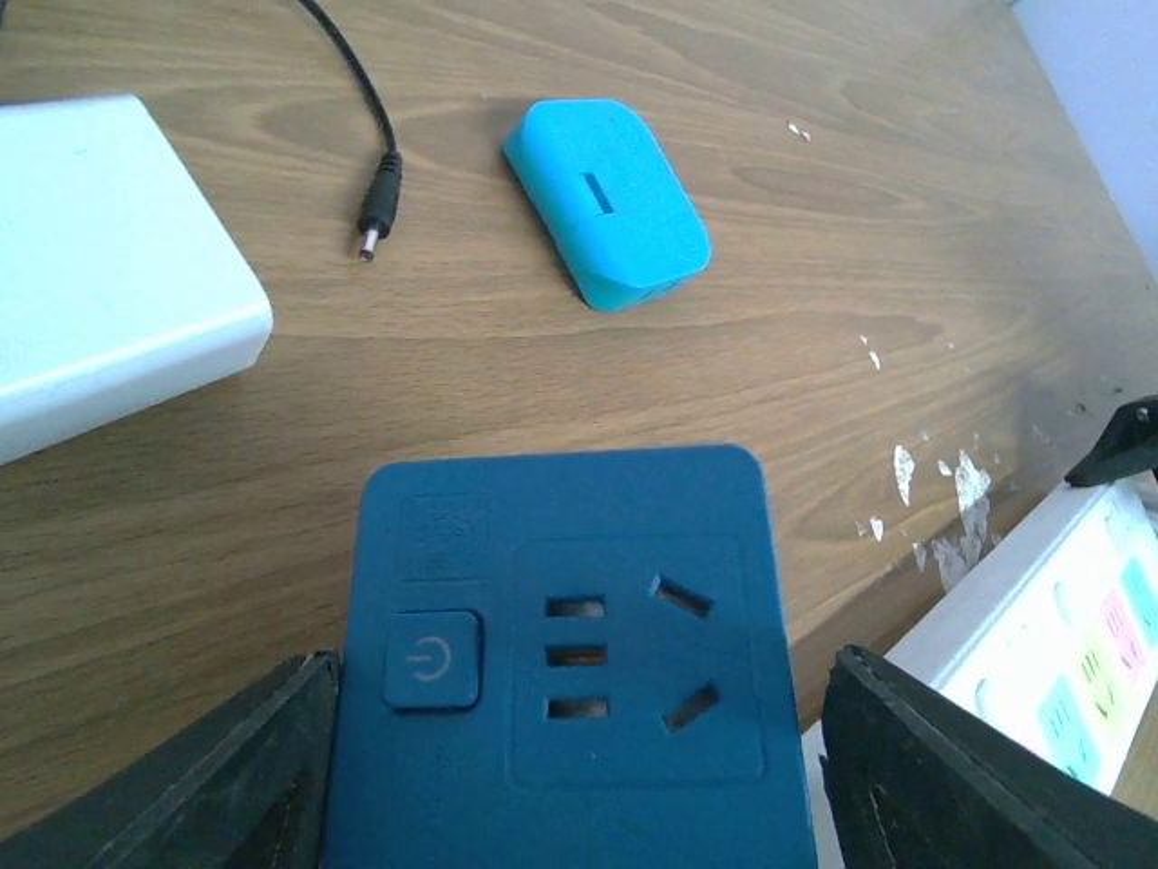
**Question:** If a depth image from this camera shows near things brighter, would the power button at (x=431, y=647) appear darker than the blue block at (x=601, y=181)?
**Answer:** no

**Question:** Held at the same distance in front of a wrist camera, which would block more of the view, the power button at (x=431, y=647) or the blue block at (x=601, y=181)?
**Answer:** the blue block

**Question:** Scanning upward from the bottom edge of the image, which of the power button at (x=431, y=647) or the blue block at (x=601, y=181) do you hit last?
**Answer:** the blue block

